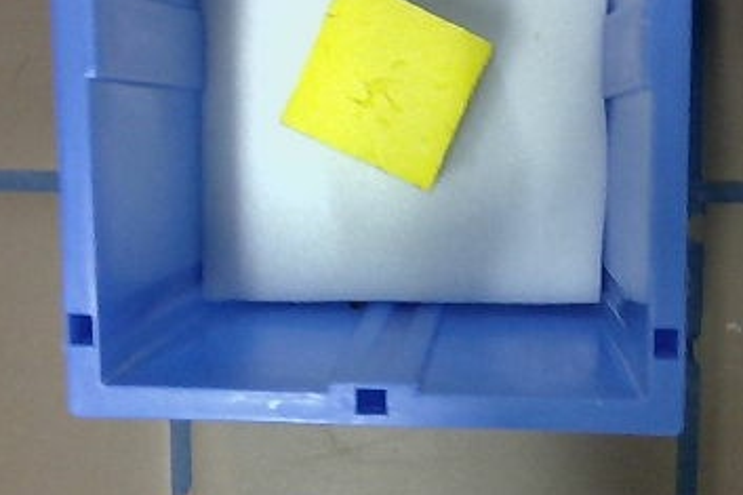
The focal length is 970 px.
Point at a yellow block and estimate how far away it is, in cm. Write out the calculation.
Position in the image: (392, 74)
Endpoints: (313, 47), (462, 115)
Apparent span = √((462 - 313)² + (115 - 47)²) = 164 px
Actual span ≈ 5.9 cm
Depth = focal length × actual span / apparent span = 970 × 5.9 / 164 = 34.9 cm
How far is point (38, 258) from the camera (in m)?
0.46
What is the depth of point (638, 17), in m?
0.32
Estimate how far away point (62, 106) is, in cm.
31.0
